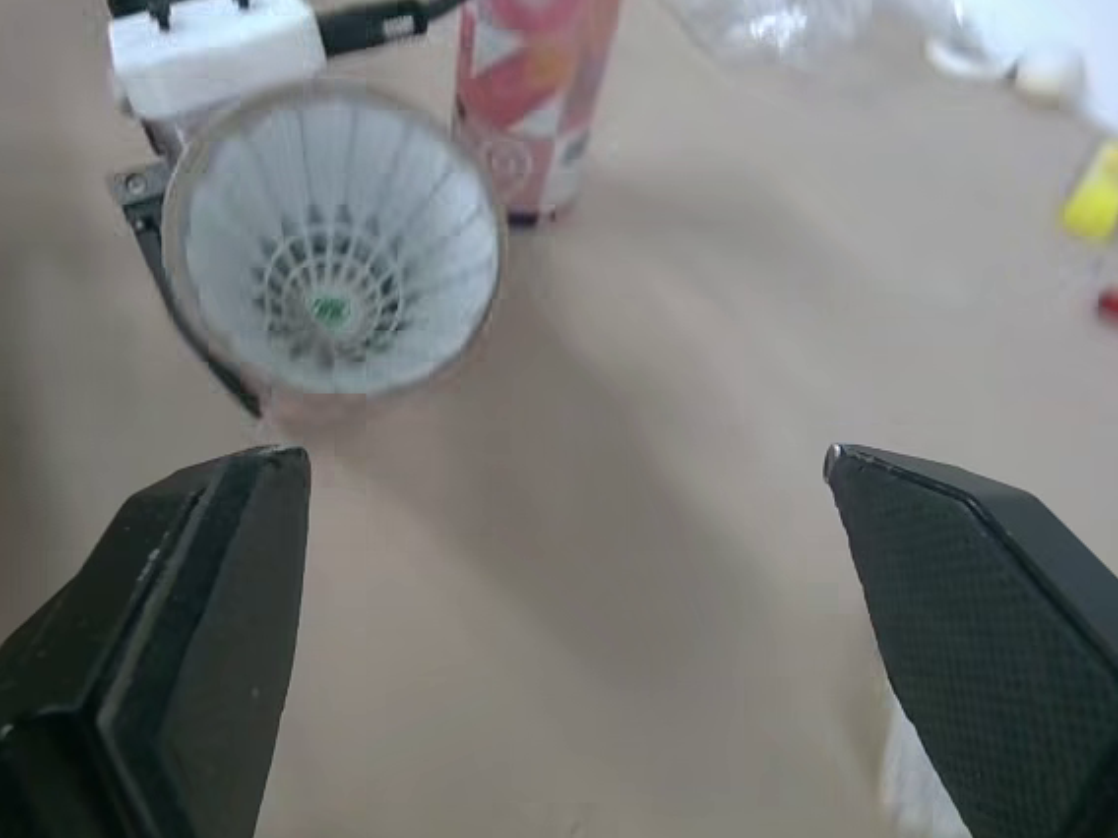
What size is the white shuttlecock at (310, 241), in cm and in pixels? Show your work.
True size ≈ 6.9 cm
Edge pixels: (163, 247), (504, 234)
Apparent size = √((504 − 163)² + (247 − 234)²) = 341 px
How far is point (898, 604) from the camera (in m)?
0.086
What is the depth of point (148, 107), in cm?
17.4
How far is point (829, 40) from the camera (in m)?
0.495
